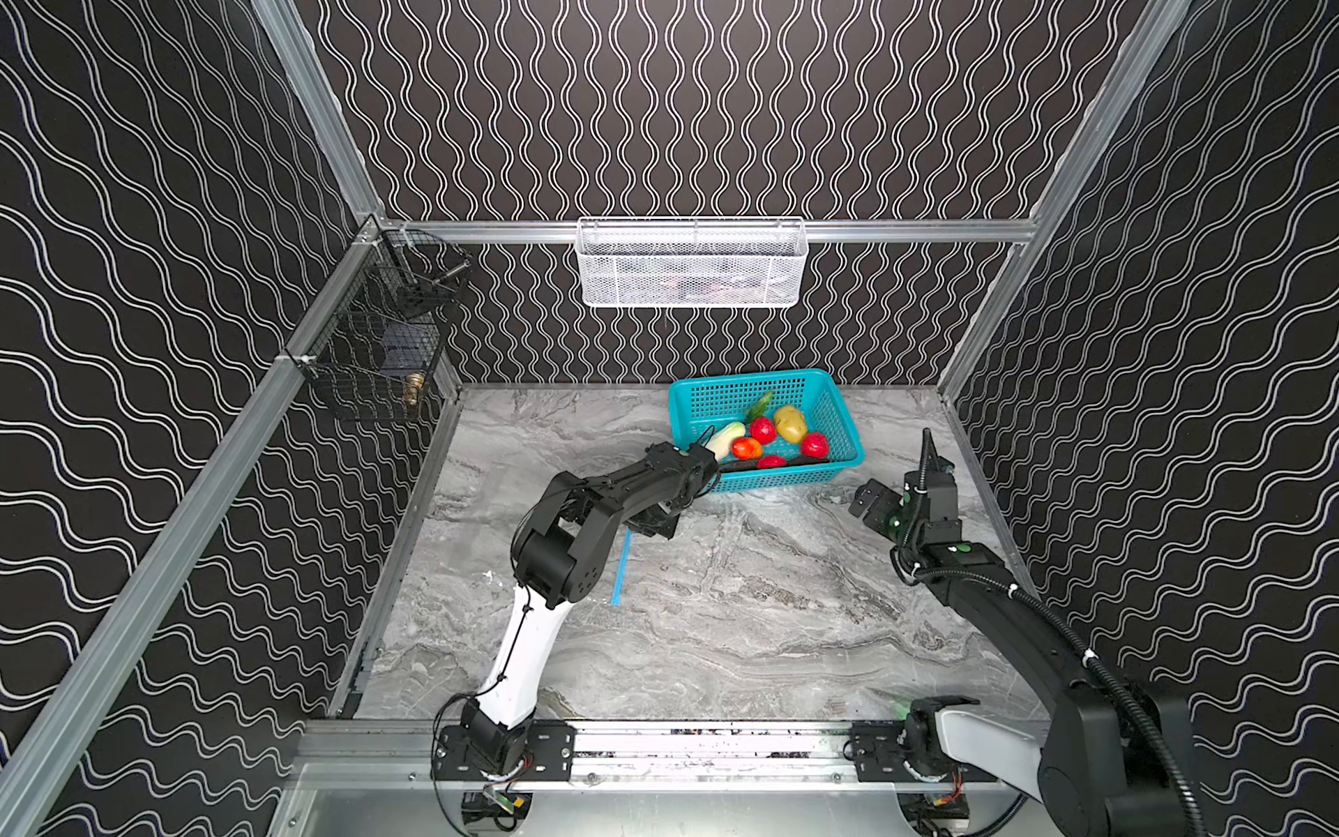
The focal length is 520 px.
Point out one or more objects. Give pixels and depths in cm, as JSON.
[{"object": "dark red apple toy", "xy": [763, 431], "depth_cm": 108.3}, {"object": "red orange tomato toy", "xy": [744, 448], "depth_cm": 104.9}, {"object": "yellow potato toy", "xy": [789, 423], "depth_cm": 110.3}, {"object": "green leafy vegetable toy", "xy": [757, 411], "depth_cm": 111.6}]
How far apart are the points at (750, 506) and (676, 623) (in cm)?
27.2
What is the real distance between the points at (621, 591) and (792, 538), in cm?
33.5
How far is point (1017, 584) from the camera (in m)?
0.540
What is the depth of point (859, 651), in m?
0.857
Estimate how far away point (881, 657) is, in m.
0.850
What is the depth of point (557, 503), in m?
0.596
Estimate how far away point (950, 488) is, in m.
0.655
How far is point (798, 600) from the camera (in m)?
0.910
